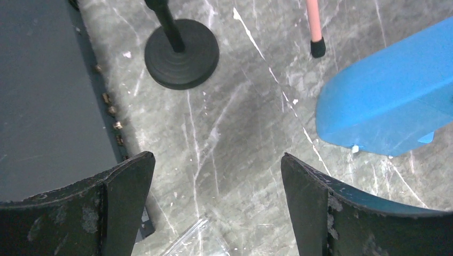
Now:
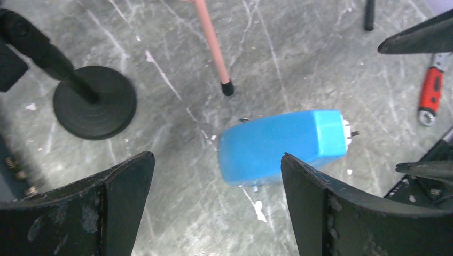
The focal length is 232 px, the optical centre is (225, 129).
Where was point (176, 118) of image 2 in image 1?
[257, 77]
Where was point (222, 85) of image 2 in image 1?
[311, 46]
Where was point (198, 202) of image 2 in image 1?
[269, 168]
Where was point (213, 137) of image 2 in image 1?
[295, 101]
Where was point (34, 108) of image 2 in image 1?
[130, 56]
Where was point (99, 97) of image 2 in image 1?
[184, 47]
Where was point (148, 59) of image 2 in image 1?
[234, 16]
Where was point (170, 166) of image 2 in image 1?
[244, 125]
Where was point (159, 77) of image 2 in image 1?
[244, 34]
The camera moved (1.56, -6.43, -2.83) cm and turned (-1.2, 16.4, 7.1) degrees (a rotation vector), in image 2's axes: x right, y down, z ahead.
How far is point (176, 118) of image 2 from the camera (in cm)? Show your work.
Match in image 1: (257, 77)
Lens distortion: small
With the camera's turn undone = (257, 77) rotated by (1.2, -16.4, -7.1) degrees = (183, 72)
Disparity in y = 72 - 118 = -46 px
Pixels from centre = 72 - 129 = -57 px
Depth = (focal length * move down - pixels from centre * move ahead) / disparity = (232 * (-6.43) - (-57) * (-2.83)) / (-46) = (-1491.76 - 161.31) / (-46) = -1653.07 / (-46) = 35.9 cm
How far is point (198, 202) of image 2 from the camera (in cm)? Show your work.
Match in image 1: (269, 168)
Lens distortion: small
With the camera's turn undone = (269, 168) rotated by (1.2, -16.4, -7.1) degrees = (206, 161)
Disparity in y = 161 - 202 = -41 px
Pixels from centre = 161 - 129 = 32 px
Depth = (focal length * move down - pixels from centre * move ahead) / disparity = (232 * (-6.43) - 32 * (-2.83)) / (-41) = (-1491.76 - (-90.56)) / (-41) = -1401.2 / (-41) = 34.2 cm
